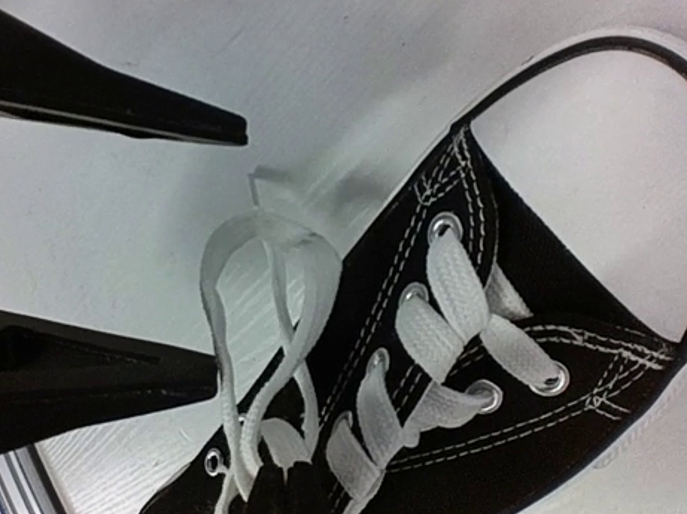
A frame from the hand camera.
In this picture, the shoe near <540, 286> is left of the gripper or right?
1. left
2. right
2
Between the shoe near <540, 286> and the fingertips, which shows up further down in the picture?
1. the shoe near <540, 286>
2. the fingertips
2
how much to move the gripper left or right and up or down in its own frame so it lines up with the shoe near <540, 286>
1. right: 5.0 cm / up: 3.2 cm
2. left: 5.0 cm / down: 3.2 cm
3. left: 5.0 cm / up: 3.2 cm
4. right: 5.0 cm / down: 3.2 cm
1
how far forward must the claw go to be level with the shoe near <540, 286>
1.9 cm
